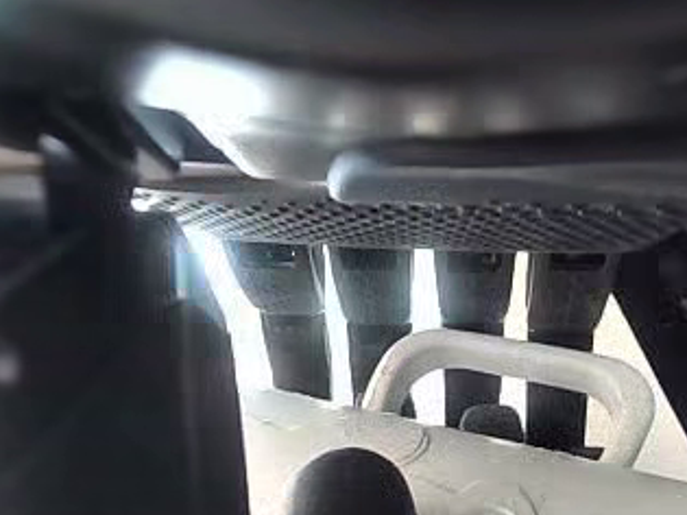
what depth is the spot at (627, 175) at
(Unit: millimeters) It's about 59 millimeters away.
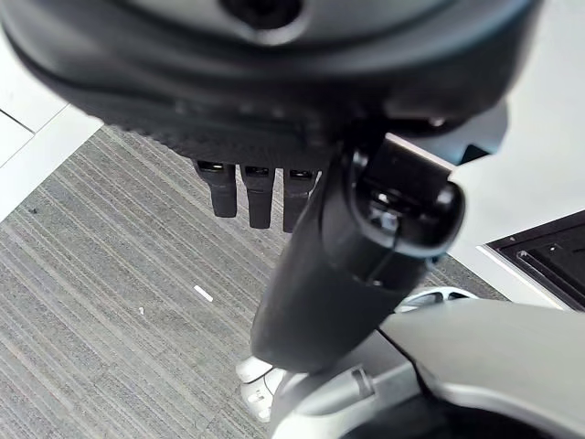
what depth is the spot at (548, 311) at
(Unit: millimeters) It's about 84 millimeters away.
